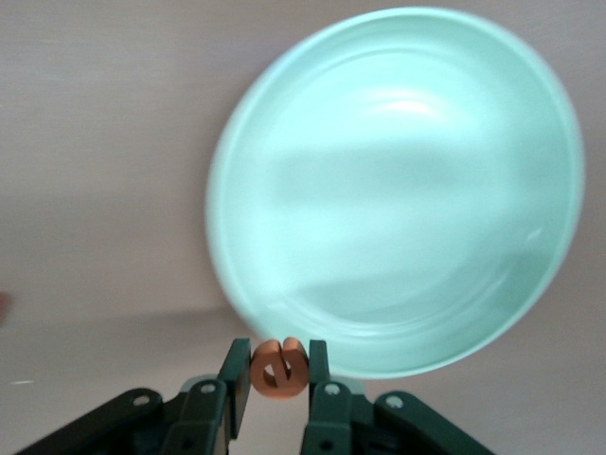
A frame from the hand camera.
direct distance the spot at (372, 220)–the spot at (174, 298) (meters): 0.13
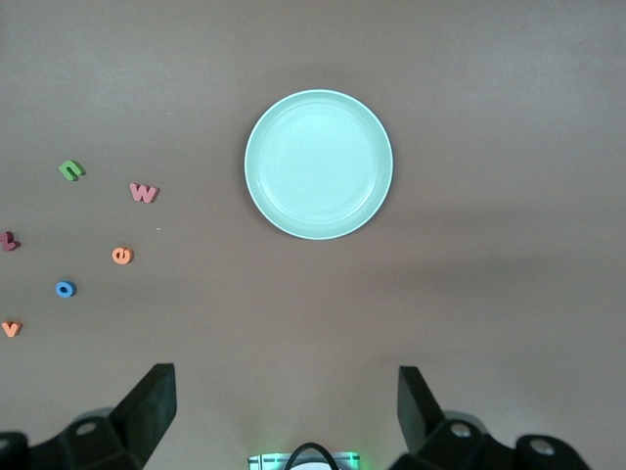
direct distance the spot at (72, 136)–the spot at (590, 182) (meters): 0.73
